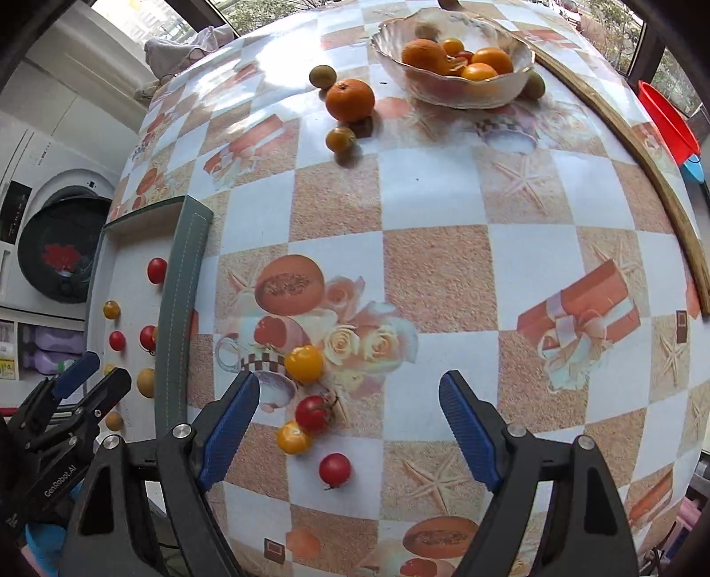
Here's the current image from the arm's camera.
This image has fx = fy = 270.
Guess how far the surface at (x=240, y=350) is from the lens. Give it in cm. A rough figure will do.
18
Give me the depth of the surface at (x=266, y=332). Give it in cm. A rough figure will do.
18
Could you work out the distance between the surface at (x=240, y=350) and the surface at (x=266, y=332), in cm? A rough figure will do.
3
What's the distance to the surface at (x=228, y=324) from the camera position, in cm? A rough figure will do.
19
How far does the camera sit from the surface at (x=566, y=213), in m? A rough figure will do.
0.13
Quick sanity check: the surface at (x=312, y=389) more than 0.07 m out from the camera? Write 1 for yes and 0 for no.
1
